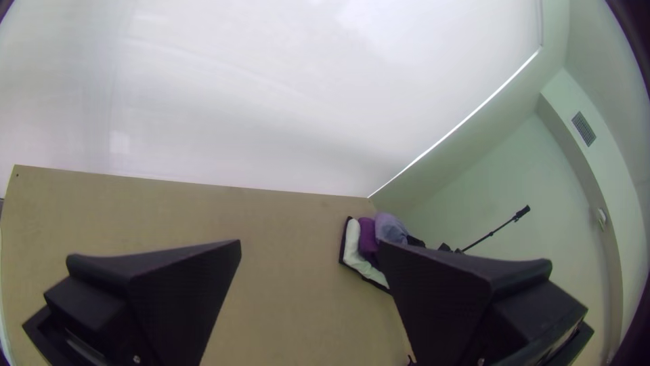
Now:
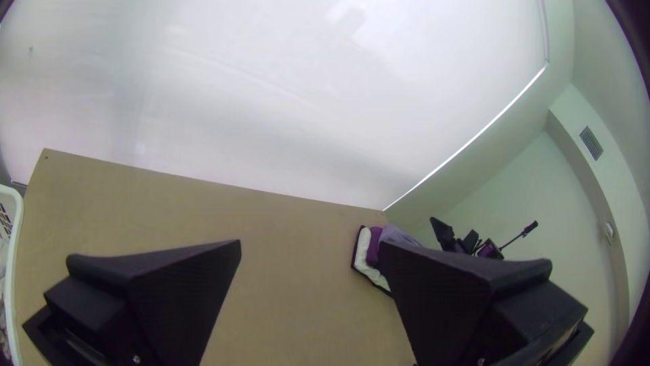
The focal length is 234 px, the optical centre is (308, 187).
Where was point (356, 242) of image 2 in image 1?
[344, 235]
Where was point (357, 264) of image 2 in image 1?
[346, 259]
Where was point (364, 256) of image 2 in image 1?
[353, 249]
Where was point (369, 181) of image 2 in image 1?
[354, 169]
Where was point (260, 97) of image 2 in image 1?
[233, 89]
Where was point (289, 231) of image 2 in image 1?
[272, 229]
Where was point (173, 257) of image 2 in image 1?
on the gripper
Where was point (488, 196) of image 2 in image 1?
[477, 179]
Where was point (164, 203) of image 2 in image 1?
[138, 211]
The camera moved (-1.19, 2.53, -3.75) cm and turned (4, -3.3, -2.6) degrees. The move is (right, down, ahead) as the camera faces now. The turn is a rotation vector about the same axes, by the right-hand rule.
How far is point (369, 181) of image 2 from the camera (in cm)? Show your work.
Same point in image 1: (354, 169)
Lens distortion: small
Without the rotation = (354, 169) rotated by (-4, 3.3, 2.6) degrees = (368, 188)
Parallax in y = 188 - 181 = 7 px, too small to triangulate
Depth by eye ≈ 99.2 cm
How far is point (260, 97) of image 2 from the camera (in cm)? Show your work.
Same point in image 1: (233, 89)
Lens distortion: too large to triangulate
Depth by eye ≈ 53.3 cm
